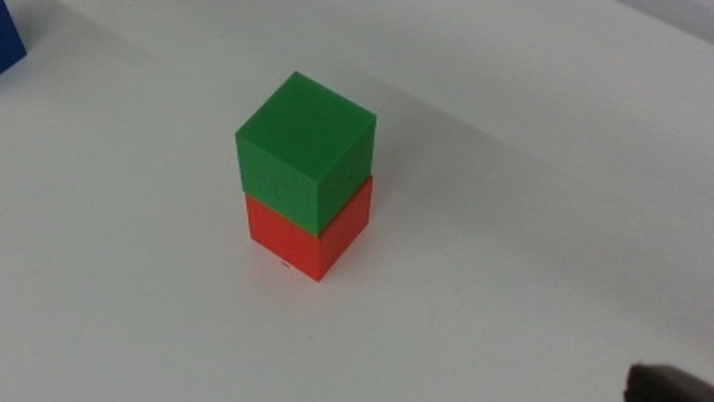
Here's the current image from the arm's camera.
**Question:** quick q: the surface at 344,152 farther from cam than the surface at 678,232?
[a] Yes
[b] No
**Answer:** [b]

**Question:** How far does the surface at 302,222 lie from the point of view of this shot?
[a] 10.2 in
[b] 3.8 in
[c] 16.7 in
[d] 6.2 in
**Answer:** [c]

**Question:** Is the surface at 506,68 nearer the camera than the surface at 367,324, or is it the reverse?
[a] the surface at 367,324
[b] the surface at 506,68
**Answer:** [a]

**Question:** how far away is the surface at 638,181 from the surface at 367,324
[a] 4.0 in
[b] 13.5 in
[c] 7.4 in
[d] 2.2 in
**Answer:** [c]

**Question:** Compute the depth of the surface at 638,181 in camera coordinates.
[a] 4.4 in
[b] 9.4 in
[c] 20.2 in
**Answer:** [c]

